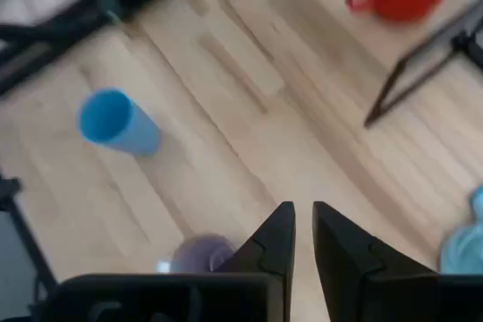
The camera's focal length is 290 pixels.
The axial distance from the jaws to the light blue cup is 29.6 centimetres.
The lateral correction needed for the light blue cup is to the left.
